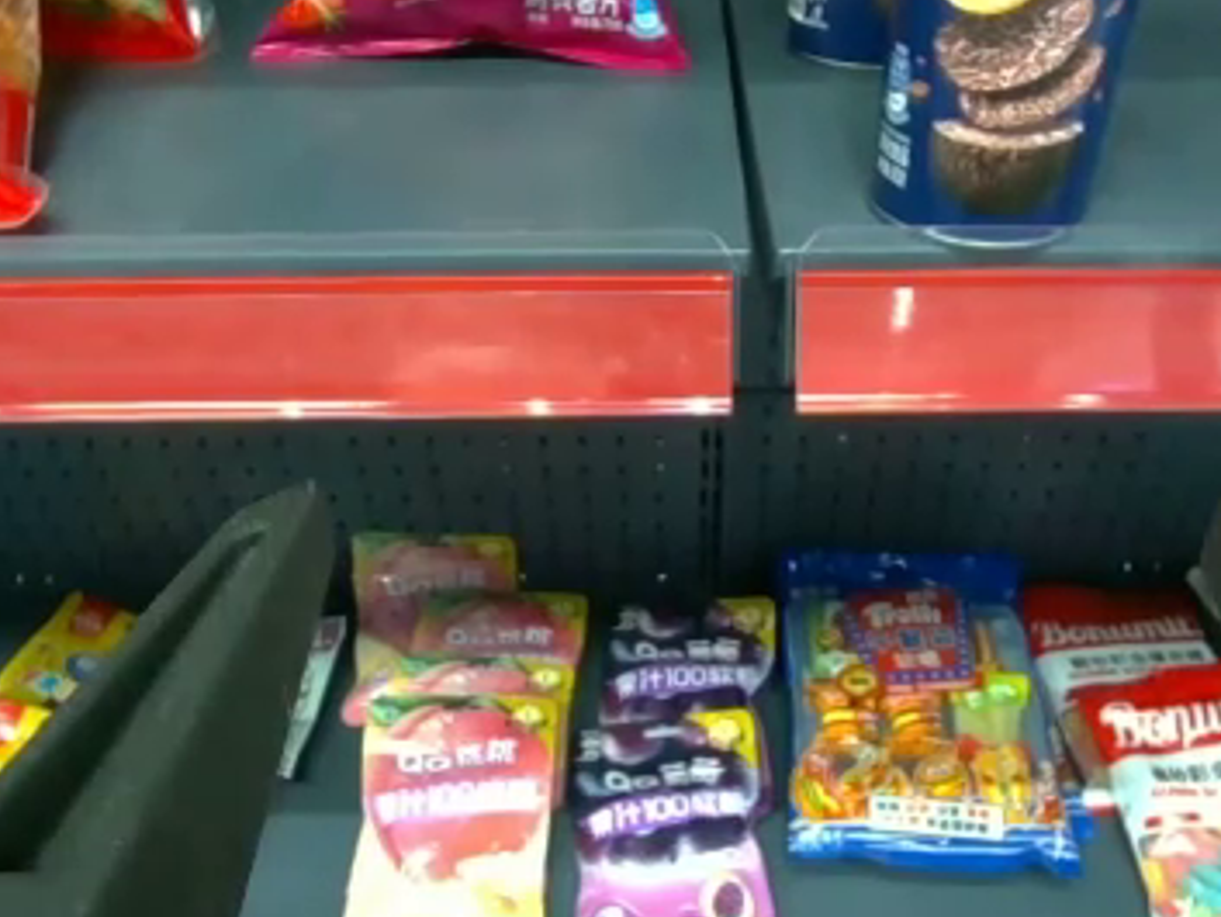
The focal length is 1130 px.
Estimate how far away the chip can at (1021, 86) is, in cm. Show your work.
True span: about 6.3 cm
Edges: (886, 67), (1115, 100)
Apparent span = sqrt((1115 - 886)^2 + (100 - 67)^2) = 231 px
Distance = focal length * true span / apparent span = 1130 * 6.3 / 231 = 30.8 cm
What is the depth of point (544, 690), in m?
0.689
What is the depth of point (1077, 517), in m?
0.776
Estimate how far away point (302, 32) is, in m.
0.442
